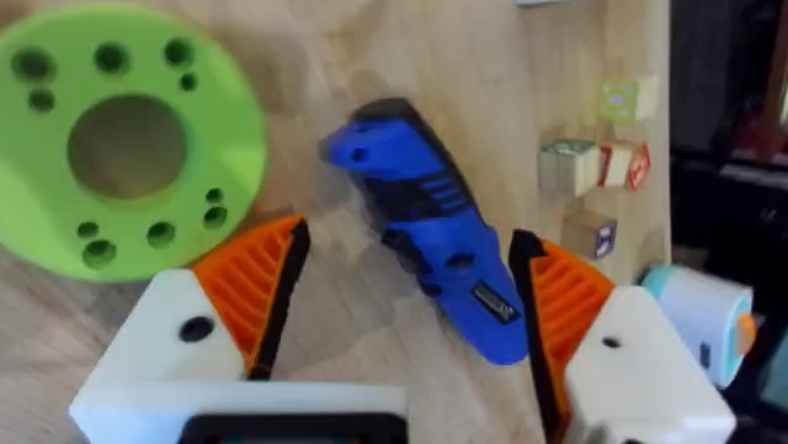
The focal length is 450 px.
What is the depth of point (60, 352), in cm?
16.6
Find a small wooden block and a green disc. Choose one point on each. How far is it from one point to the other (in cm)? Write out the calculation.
Small wooden block: pixel (589, 228), depth ~ 34.7 cm
Green disc: pixel (86, 54), depth ~ 13.1 cm
Offset across the image ~ 24.4 cm
Depth offset = 34.7 - 13.1 = 21.6 cm
Total distance = sqrt(offset across the image**2 + depth offset**2) = sqrt(24.4**2 + 21.6**2) = 32.6 cm
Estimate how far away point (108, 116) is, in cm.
15.0
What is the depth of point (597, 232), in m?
0.340
